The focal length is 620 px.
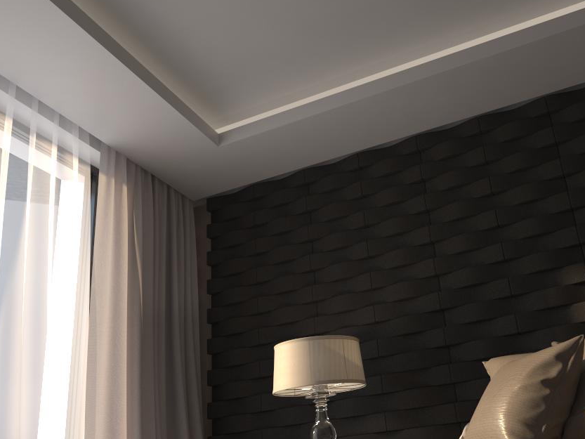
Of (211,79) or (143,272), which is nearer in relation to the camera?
(211,79)

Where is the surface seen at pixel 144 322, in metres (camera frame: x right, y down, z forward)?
(-0.84, 0.59, 3.71)

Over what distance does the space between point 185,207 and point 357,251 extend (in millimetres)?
1372

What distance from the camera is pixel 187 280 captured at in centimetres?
425

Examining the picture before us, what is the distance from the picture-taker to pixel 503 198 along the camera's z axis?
3372mm

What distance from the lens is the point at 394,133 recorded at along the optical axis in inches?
147

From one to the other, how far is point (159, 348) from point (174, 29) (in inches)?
72.9

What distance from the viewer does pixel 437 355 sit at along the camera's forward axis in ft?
10.9

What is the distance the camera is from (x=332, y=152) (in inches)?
155

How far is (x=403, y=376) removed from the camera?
338cm

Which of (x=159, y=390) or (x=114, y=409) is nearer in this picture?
(x=114, y=409)

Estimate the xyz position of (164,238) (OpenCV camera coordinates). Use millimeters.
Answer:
(-808, 120, 4108)

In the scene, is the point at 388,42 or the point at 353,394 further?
the point at 353,394

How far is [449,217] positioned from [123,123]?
6.20 ft

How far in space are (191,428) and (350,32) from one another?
8.24 feet

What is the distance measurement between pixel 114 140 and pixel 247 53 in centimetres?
98

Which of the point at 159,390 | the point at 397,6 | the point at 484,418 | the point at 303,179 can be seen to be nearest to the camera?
the point at 484,418

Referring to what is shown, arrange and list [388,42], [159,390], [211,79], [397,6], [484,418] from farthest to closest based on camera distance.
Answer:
1. [159,390]
2. [211,79]
3. [388,42]
4. [397,6]
5. [484,418]

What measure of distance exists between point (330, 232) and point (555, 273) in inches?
55.5

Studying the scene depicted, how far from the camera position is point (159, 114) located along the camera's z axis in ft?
11.3

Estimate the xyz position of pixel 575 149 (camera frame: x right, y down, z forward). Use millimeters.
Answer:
(1549, -386, 3220)

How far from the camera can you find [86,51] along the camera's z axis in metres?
2.93

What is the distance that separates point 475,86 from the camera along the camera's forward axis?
328 cm
